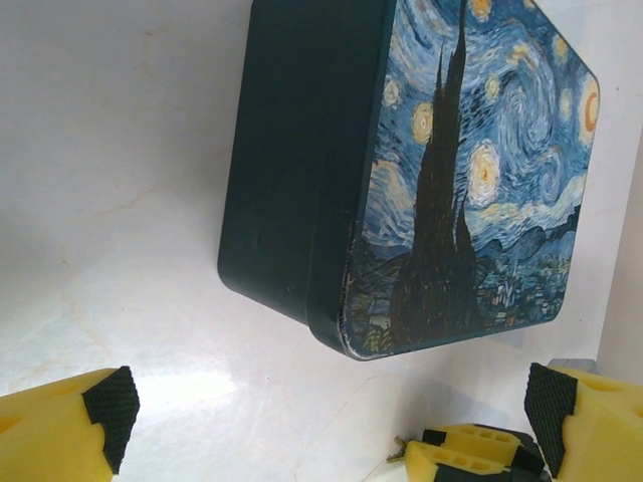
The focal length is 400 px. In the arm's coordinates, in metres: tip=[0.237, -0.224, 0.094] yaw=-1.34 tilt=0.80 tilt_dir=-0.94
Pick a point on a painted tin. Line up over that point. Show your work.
Painted tin: at (472, 171)
Where the gripper would land: (186, 309)
Offset right in the picture ≈ 0.069 m
Offset up in the picture ≈ 0.050 m
Picture right, in the arm's axes = (cos(yaw), sin(yaw)) = (cos(-1.34), sin(-1.34)) = (0.229, -0.973)
Picture up, in the arm's axes = (-sin(yaw), cos(yaw)) = (0.973, 0.229)
Move = offset right × picture right + offset up × picture up = 0.069 × (0.229, -0.973) + 0.050 × (0.973, 0.229) = (0.064, -0.056) m
Goal = tip + move = (0.237, -0.224) + (0.064, -0.056) = (0.301, -0.280) m
Distance to move = √(0.064² + (-0.056)²) = 0.085 m
Lined up already (within 0.02 m)? 0.085 ≥ 0.02, so no
